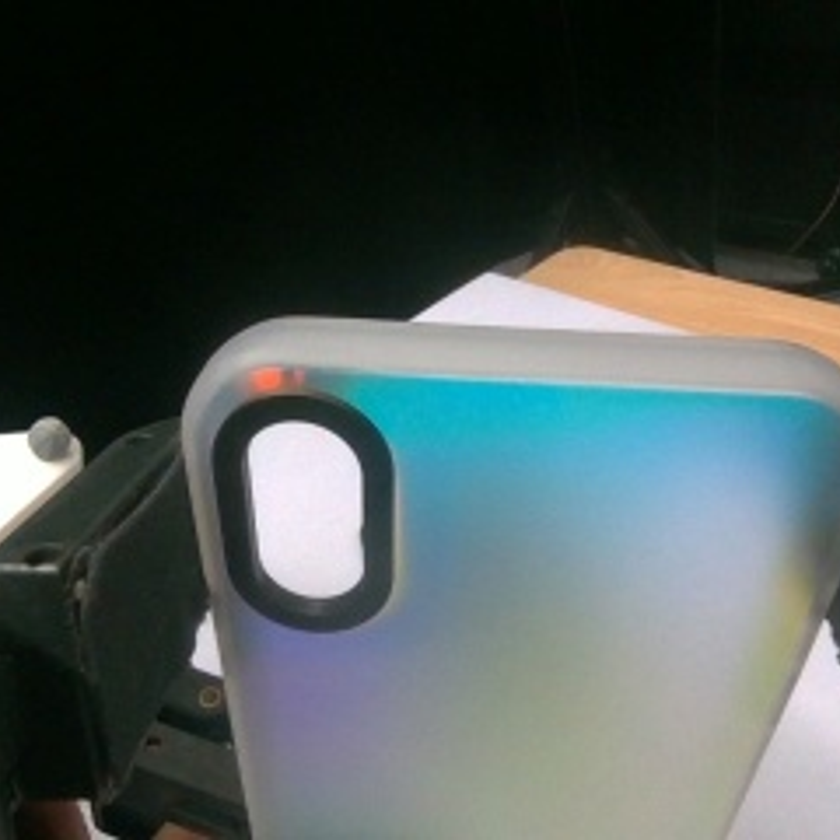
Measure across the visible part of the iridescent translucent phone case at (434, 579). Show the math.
Actual size ≈ 6.5 cm
Endpoints: (208, 579), (838, 579)
Size in the image = 838 - 208 = 630 px
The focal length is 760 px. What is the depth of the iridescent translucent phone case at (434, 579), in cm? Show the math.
Distance = focal length × actual size / size in the image = 760 × 6.5 / 630 = 7.8 cm
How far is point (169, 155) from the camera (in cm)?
99.5
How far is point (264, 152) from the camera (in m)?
1.10
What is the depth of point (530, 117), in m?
1.46
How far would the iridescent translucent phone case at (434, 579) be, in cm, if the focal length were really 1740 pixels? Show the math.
Distance = focal length × actual size / size in the image = 1740 × 6.5 / 630 = 18.0 cm
